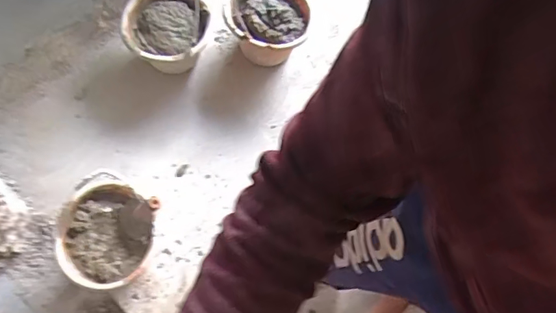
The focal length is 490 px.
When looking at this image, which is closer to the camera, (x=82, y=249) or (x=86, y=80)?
(x=82, y=249)

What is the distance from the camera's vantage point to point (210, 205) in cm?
134.6

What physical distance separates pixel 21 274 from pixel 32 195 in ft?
0.680

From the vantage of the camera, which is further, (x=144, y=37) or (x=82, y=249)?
(x=144, y=37)

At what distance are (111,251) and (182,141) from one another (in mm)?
375

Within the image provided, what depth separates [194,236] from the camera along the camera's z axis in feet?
4.322

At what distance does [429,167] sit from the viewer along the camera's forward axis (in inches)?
11.09

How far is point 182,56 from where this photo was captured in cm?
133.5

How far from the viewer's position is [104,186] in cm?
118.6

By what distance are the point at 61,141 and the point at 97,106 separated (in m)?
0.153

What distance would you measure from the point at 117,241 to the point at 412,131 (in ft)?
3.395

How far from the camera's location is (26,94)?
4.498 feet

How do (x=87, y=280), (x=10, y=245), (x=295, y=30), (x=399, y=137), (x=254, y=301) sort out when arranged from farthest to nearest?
(x=295, y=30)
(x=10, y=245)
(x=87, y=280)
(x=254, y=301)
(x=399, y=137)

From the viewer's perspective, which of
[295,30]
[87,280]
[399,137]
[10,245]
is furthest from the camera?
[295,30]

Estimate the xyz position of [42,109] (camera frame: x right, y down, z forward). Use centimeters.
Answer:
(-66.6, -13.3, 137.6)

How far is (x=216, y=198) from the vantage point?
135.2cm

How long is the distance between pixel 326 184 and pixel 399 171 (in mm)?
55

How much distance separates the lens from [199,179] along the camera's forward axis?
1.371 meters

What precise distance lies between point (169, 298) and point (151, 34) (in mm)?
710

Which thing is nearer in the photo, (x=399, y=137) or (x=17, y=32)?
(x=399, y=137)

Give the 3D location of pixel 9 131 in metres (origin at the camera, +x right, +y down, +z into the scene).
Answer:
(-0.743, -0.069, 1.343)

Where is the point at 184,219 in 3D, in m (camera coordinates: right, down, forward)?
(-0.254, 0.171, 1.325)

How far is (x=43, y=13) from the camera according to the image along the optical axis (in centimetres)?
123.8
